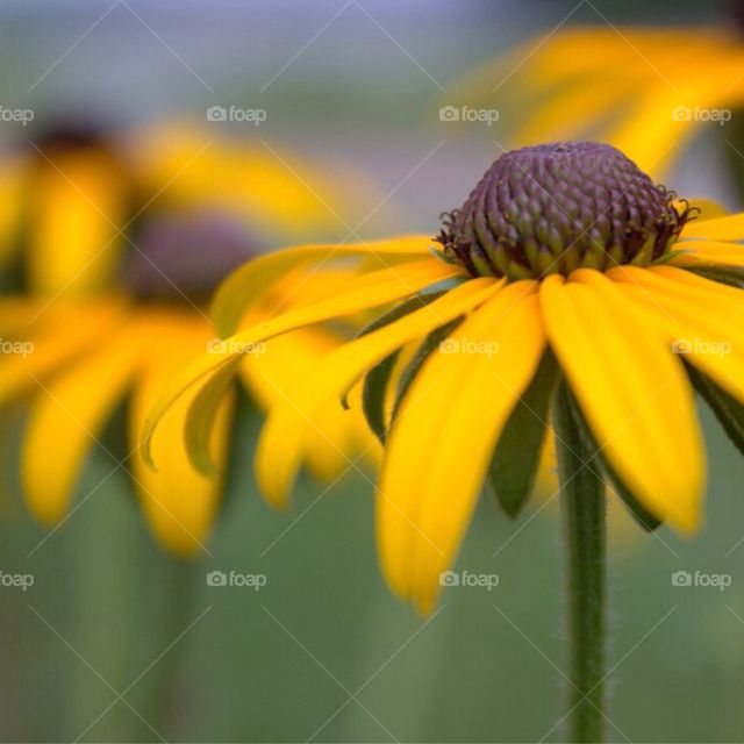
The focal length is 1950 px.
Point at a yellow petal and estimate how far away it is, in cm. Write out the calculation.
Position in the image: (451, 440)
Opposite edges: (393, 588), (516, 281)
Size in pixels = √((516 - 393)² + (588 - 281)²) = 331 px
True size ≈ 2.2 cm
Distance from the camera = focal length × true size / size in pixels = 1950 × 2.2 / 331 = 13.0 cm
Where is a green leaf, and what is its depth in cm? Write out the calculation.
Position in the image: (523, 440)
Opposite edges: (505, 513), (550, 350)
Size in pixels = √((550 - 505)² + (513 - 350)²) = 169 px
True size ≈ 1.2 cm
Distance from the camera = focal length × true size / size in pixels = 1950 × 1.2 / 169 = 13.8 cm
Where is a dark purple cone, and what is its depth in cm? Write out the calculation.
Position in the image: (562, 214)
Opposite edges: (443, 228), (685, 209)
Size in pixels = √((685 - 443)² + (228 - 209)²) = 243 px
True size ≈ 1.9 cm
Distance from the camera = focal length × true size / size in pixels = 1950 × 1.9 / 243 = 15.2 cm
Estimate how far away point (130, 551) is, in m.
0.223
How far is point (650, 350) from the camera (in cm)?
13.5
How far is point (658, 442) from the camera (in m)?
0.126
